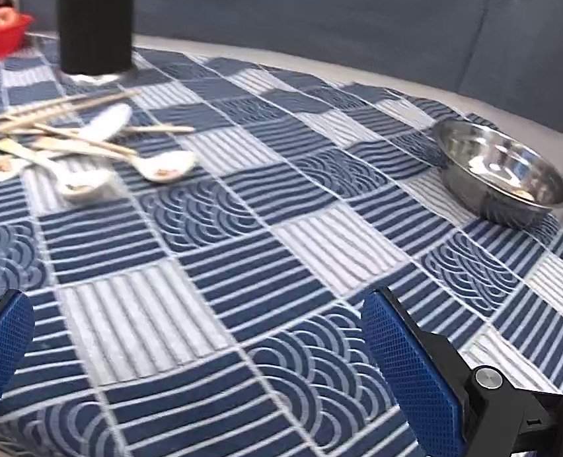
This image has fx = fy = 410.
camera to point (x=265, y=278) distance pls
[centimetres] 25.0
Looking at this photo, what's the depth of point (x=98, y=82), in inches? 18.0
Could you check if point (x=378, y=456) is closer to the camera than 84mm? No.
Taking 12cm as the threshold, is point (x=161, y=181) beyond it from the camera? Yes.
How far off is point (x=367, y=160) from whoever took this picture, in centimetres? 39.6
